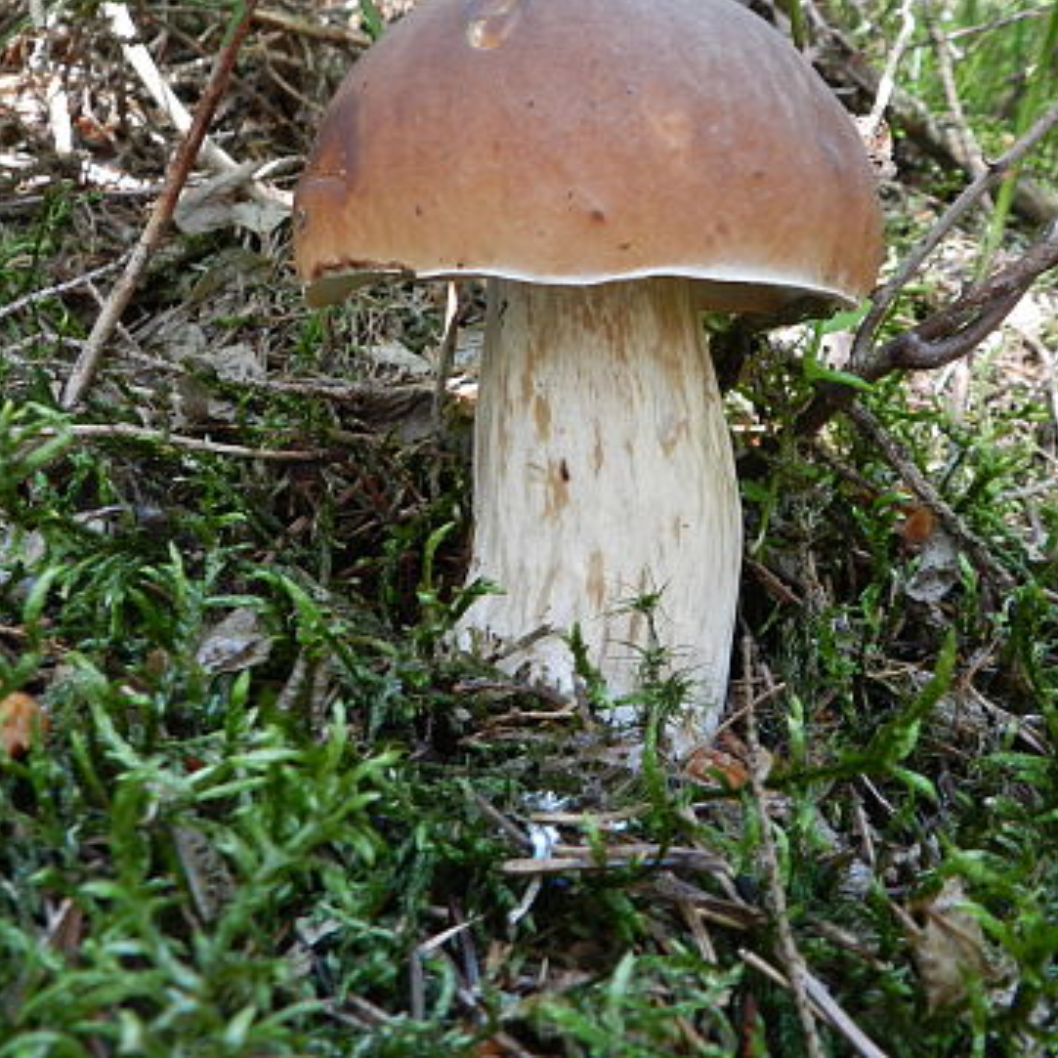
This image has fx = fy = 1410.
Distance (the mushroom near (593, 279), the mushroom stem near (608, 490)) ... 5.4cm.
grip width for the mushroom stem near (608, 490) ... 4.8cm.
the mushroom stem near (608, 490) length estimate ... 8.7cm.
more distant of the mushroom stem near (608, 490) / the mushroom near (593, 279) ... The mushroom stem.
